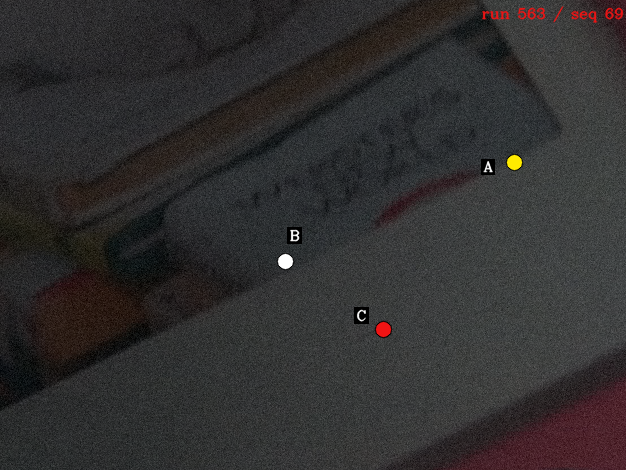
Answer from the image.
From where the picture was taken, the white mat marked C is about 170 mm away.
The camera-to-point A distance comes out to 180 mm.
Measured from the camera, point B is 175 mm away.
